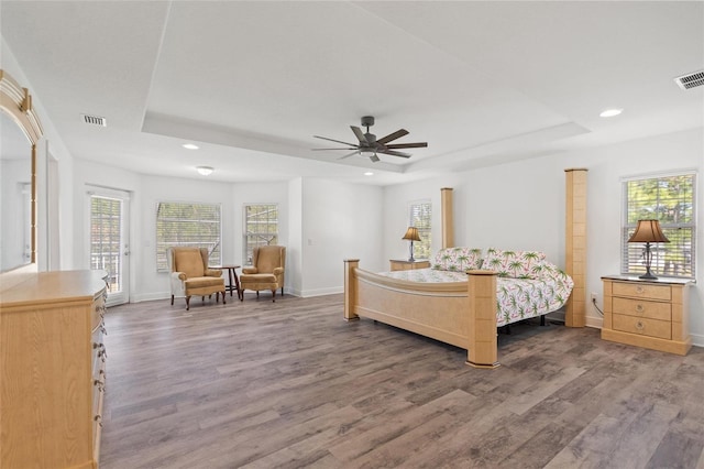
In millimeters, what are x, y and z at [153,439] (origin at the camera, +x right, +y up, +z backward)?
(-1189, -1228, -2061)

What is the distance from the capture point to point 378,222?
798 cm

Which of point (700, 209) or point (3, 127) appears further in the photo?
point (700, 209)

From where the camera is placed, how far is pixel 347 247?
7480mm

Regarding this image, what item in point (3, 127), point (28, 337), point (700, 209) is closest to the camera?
point (28, 337)

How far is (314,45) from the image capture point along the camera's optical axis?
2.39 m

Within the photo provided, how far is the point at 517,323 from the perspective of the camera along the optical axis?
484cm

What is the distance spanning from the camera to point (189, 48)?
7.96 feet

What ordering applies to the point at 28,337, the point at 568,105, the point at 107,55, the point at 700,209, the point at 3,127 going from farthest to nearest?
the point at 700,209 > the point at 568,105 > the point at 107,55 > the point at 3,127 > the point at 28,337

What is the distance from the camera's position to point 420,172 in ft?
20.4

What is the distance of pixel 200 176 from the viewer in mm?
6777

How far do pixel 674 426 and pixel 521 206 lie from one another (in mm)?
3590

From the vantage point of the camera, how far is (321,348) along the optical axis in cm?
372

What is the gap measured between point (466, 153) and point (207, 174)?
443cm

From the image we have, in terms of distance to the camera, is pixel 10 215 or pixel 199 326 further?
pixel 199 326

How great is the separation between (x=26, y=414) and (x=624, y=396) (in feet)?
12.1

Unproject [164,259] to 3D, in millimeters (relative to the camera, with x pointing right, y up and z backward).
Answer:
(-3623, -478, -6648)

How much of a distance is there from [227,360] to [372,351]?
1.45 metres

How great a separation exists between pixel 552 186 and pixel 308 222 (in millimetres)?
4253

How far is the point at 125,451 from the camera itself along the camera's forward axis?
1.94 meters

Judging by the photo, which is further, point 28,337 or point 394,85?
point 394,85

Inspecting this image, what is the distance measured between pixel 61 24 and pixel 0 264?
1312mm

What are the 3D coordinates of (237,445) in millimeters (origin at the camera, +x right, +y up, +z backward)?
(-671, -1229, -2008)
